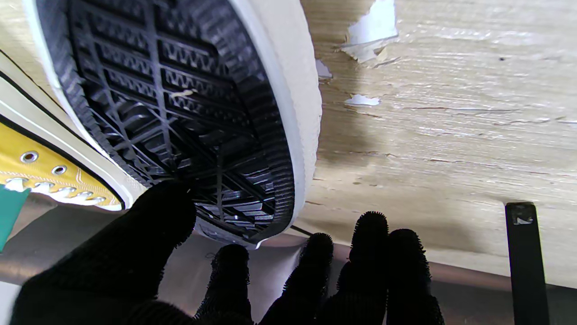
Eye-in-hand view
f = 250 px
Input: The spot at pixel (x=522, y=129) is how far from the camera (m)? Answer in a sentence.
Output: The image puts the spot at pixel (x=522, y=129) at a depth of 0.095 meters.
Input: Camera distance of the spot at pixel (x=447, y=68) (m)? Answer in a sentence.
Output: The camera sees the spot at pixel (x=447, y=68) at a depth of 0.078 meters.
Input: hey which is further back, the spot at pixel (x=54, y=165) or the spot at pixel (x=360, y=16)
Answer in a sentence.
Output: Looking at the spot at pixel (x=54, y=165) and the spot at pixel (x=360, y=16), the one further back is the spot at pixel (x=54, y=165).
